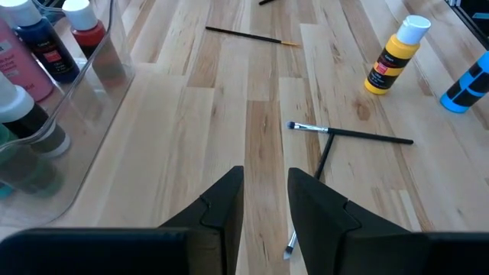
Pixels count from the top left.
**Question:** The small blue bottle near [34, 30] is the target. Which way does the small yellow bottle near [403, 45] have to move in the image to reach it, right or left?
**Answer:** left

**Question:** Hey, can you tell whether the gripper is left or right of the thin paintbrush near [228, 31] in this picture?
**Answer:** right

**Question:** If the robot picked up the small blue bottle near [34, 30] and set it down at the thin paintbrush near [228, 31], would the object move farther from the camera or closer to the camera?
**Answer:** farther

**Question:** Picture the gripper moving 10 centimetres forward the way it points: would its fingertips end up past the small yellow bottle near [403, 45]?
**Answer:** no

